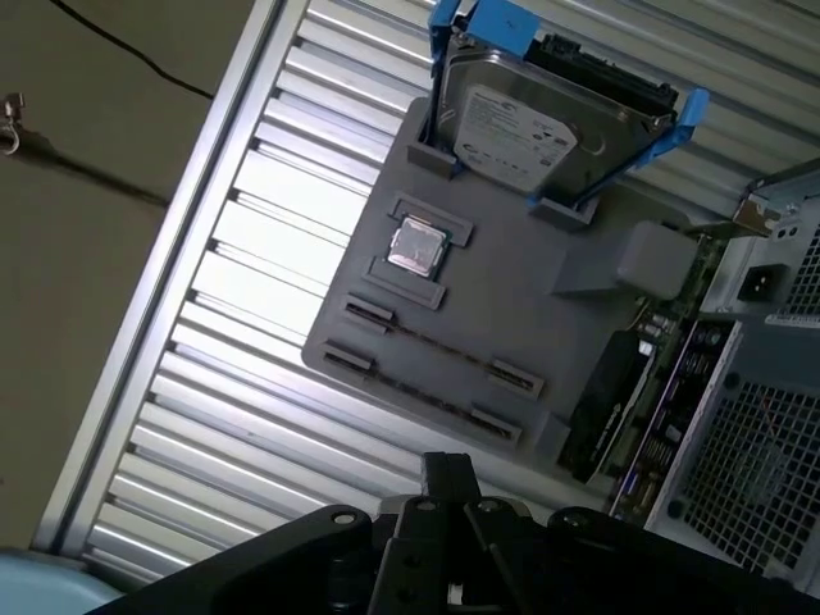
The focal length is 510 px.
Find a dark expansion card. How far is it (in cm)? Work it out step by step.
Position in the image: (604, 404)
Opposite edges: (568, 470), (636, 331)
Size in pixels = sqrt((636 - 568)^2 + (470 - 331)^2) = 155 px
True size: about 9.2 cm
Distance from the camera = focal length * true size / size in pixels = 510 * 9.2 / 155 = 30.3 cm
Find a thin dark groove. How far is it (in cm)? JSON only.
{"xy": [436, 345], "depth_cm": 35.2}
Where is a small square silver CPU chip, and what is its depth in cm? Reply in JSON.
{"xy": [415, 247], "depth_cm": 34.2}
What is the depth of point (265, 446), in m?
0.364
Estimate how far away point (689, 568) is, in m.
0.091
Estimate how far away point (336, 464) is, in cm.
36.3
